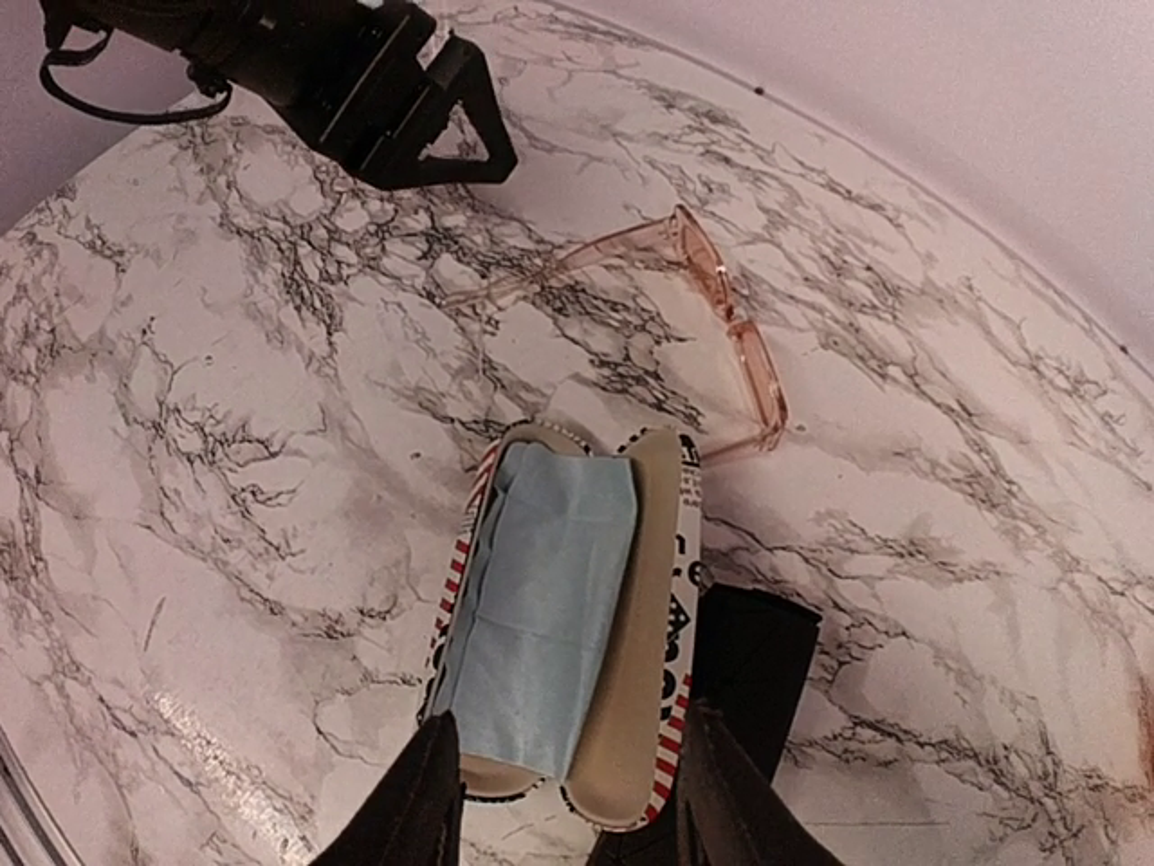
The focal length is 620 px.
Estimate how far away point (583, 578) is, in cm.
25.8
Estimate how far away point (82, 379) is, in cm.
30.9
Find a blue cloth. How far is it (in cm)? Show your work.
Position in the image: (559, 522)
Edge pixels: (465, 584), (609, 623)
Apparent size = √((609 − 465)² + (623 − 584)²) = 149 px
True size ≈ 6.1 cm
Distance = focal length × true size ÷ apparent size = 620 × 6.1 ÷ 149 = 25.4 cm
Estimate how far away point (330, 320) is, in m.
0.335
